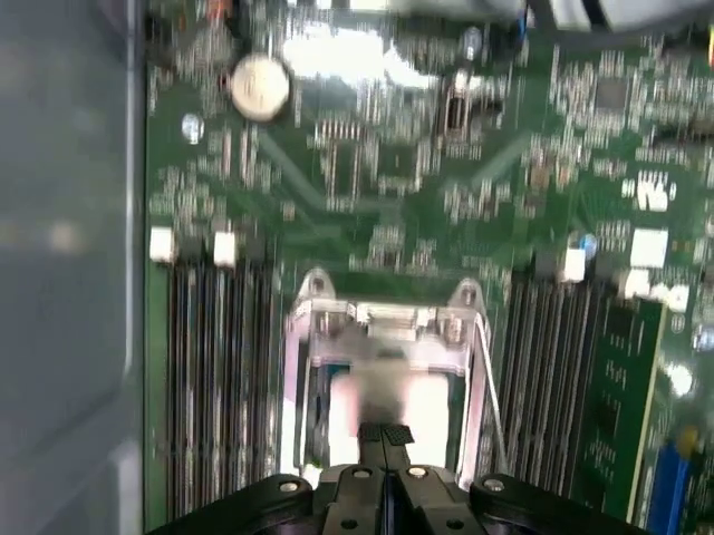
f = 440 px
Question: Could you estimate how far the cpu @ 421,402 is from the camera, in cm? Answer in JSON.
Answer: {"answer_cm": 16.2}

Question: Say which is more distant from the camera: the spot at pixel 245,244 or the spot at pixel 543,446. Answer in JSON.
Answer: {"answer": "spot at pixel 543,446"}

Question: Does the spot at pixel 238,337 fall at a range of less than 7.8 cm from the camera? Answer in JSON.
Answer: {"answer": false}

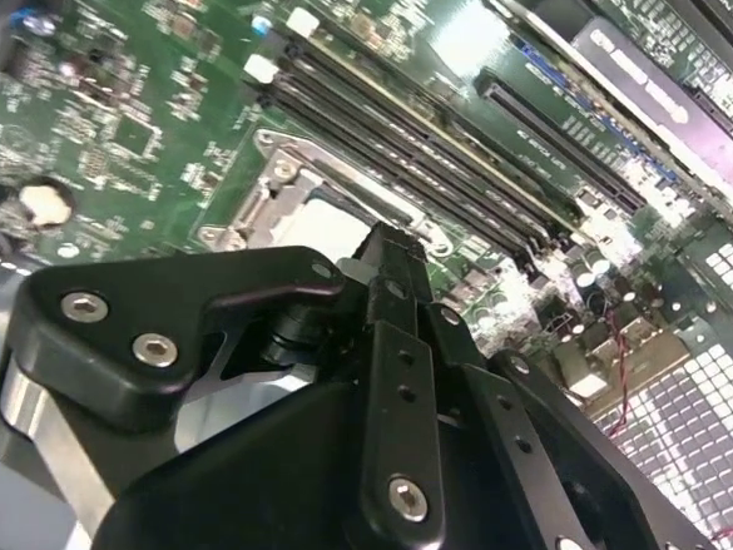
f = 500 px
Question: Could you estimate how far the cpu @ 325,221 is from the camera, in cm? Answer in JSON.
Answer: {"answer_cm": 22.0}

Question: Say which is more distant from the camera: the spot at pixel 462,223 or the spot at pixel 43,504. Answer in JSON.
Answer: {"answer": "spot at pixel 462,223"}

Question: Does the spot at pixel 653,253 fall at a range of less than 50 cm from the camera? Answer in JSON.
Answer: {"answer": true}

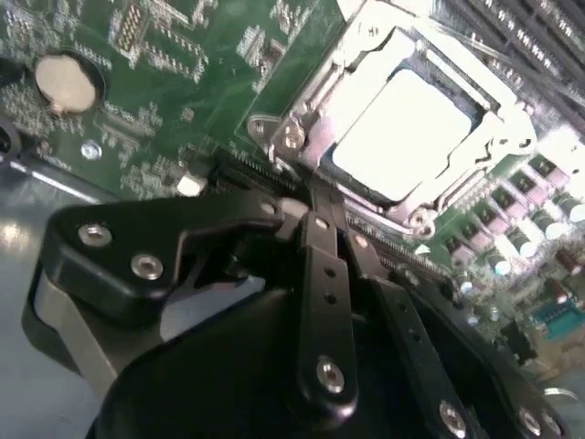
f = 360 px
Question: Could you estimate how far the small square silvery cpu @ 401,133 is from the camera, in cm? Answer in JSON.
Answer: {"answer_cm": 13.9}

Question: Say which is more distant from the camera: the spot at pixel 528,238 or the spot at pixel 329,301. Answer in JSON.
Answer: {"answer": "spot at pixel 528,238"}

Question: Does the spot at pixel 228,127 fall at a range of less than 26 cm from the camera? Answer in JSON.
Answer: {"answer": true}

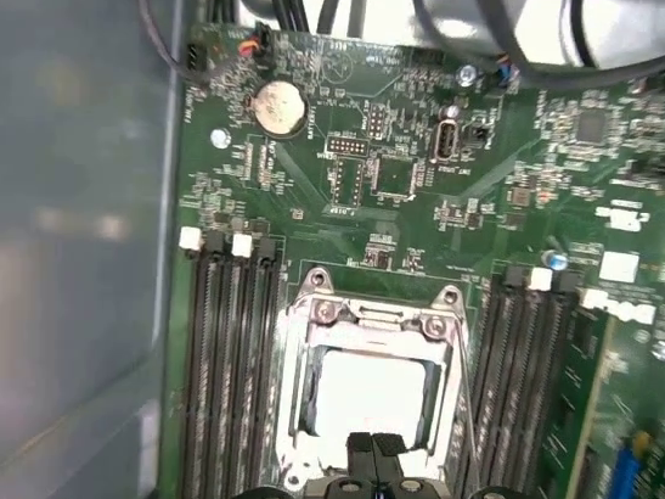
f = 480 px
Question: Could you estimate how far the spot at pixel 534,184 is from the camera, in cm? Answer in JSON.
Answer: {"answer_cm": 19.3}

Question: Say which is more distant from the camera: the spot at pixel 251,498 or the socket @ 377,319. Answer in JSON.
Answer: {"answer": "socket @ 377,319"}

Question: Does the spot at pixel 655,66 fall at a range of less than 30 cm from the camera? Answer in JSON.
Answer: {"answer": true}

